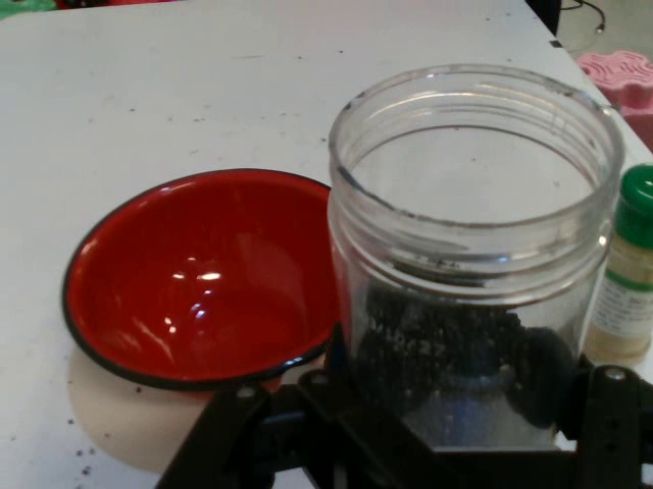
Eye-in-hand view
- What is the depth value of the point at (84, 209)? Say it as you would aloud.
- Forty-four centimetres
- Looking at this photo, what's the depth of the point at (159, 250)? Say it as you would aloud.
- Thirty-five centimetres
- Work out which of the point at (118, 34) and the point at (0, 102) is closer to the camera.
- The point at (0, 102)
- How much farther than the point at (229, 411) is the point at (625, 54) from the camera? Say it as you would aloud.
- Eighty-three centimetres
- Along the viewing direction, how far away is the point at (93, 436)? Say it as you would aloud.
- Thirty-one centimetres
